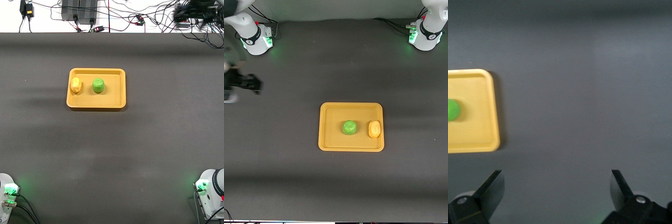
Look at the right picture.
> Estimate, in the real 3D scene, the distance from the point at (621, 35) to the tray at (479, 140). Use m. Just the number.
0.575
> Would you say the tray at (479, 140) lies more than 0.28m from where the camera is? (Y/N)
Y
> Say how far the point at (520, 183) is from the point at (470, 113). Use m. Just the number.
0.298
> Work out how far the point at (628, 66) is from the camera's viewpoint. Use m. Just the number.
0.568
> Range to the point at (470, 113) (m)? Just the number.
0.601
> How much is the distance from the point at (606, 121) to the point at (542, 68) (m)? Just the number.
0.270
